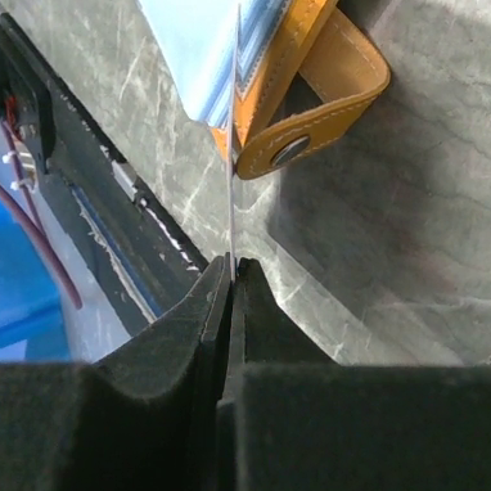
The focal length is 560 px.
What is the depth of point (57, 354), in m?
0.56
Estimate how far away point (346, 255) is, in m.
0.16
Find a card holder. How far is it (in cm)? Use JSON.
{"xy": [321, 49], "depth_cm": 13.6}
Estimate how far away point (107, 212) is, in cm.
33.9
